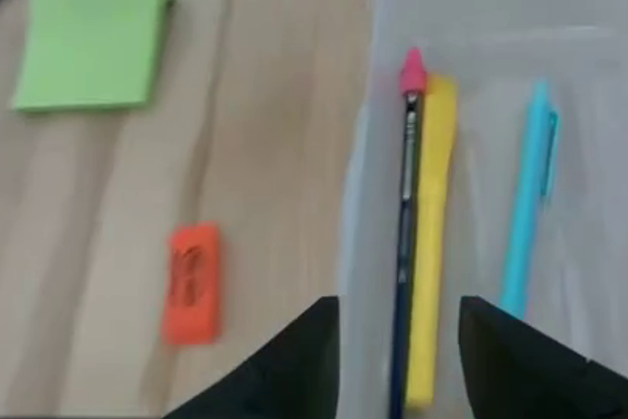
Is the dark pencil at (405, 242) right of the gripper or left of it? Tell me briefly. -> Right!
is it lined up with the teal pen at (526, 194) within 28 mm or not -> No
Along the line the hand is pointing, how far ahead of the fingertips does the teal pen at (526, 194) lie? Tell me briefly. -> Still 92 mm.
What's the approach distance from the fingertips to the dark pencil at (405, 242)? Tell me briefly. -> About 85 mm, forward only.
